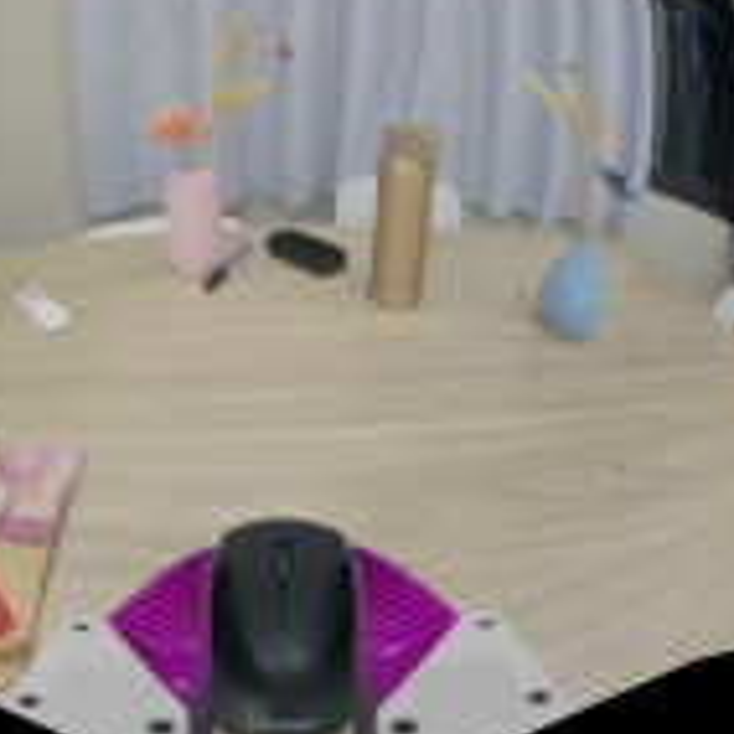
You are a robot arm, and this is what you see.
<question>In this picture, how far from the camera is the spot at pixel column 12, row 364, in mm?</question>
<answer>376</answer>
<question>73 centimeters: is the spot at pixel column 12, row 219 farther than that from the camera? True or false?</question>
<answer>True</answer>
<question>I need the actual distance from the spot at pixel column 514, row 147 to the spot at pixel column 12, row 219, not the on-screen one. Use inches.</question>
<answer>55.3</answer>
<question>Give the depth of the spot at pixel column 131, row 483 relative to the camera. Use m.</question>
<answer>0.289</answer>
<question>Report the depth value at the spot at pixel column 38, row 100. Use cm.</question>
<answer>77.0</answer>
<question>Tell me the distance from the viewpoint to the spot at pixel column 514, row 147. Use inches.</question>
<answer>42.5</answer>
